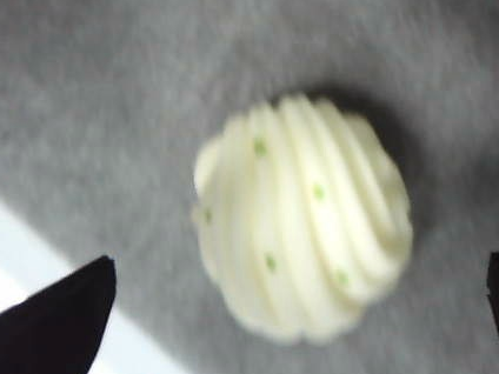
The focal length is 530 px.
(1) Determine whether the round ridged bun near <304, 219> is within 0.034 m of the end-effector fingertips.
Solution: yes
